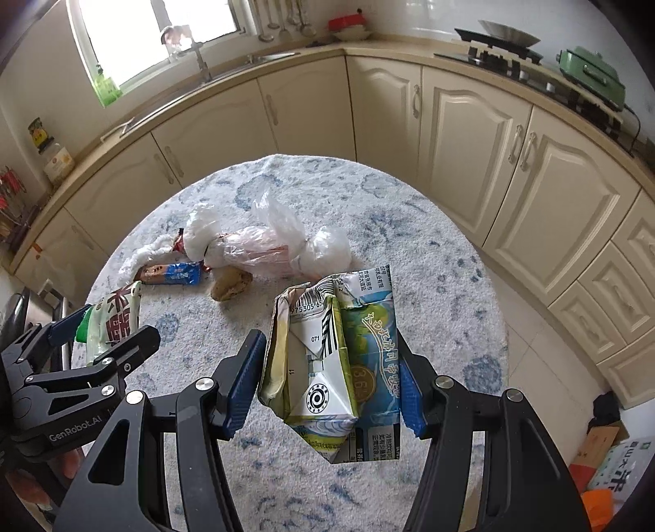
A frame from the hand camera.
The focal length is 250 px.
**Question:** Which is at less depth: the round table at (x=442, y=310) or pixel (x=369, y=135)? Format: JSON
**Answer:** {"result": "round table at (x=442, y=310)"}

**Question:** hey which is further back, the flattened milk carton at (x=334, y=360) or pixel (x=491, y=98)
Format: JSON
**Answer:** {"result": "pixel (x=491, y=98)"}

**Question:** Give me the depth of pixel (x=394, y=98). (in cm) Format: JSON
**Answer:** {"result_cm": 80.9}

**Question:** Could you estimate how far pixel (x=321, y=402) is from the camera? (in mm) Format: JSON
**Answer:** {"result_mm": 78}

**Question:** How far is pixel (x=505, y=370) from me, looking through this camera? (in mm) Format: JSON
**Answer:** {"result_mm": 157}

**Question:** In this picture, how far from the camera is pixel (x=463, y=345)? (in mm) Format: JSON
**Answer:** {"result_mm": 178}

